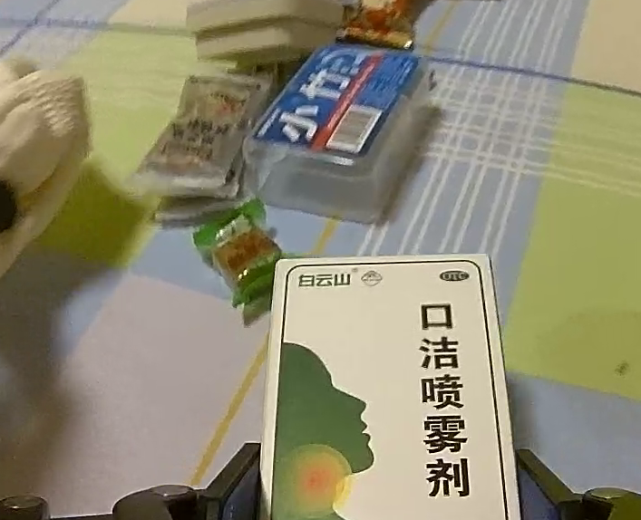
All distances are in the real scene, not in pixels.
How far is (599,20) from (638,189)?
0.464 feet

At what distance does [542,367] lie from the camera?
21.3 centimetres

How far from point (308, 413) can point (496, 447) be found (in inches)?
1.51

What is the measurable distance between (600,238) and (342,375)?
152mm

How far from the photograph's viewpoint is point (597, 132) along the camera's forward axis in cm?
28.8

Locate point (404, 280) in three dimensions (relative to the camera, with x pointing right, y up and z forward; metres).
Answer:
(0.019, -0.005, 0.155)

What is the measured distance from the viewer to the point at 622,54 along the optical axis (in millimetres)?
326

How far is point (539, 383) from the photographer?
0.687 ft

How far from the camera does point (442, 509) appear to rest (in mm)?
120

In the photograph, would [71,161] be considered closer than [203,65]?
Yes

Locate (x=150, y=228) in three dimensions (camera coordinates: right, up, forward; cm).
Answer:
(-7.1, 1.4, 28.1)

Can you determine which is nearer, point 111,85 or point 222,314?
point 222,314

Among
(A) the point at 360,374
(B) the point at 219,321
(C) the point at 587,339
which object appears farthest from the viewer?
(B) the point at 219,321

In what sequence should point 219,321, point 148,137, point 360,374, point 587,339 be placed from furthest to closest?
point 148,137 → point 219,321 → point 587,339 → point 360,374

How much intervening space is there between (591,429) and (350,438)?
0.103 metres

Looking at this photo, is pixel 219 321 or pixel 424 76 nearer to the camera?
pixel 219 321

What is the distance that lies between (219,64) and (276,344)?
24.9 centimetres

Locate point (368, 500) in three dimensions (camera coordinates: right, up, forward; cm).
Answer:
(0.9, -4.5, 12.3)

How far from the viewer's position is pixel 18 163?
225 mm

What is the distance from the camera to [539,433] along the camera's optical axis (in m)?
0.198

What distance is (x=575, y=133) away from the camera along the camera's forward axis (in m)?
0.288

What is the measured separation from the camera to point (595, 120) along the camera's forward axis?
0.960ft

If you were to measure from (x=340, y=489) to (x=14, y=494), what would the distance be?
0.462 ft
